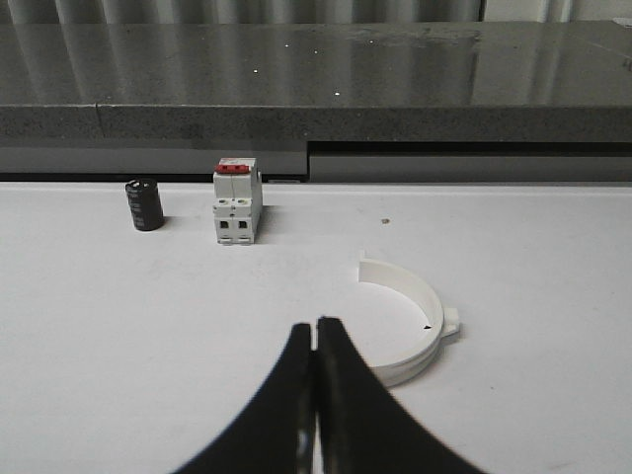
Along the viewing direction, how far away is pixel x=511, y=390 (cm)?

31.6 cm

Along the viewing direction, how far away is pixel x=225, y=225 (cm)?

45.9 cm

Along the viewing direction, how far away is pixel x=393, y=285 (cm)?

40.6 cm

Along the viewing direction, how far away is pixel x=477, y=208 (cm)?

52.4 cm

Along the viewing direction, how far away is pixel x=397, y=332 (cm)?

36.5 cm

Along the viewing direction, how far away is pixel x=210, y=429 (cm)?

29.5 cm

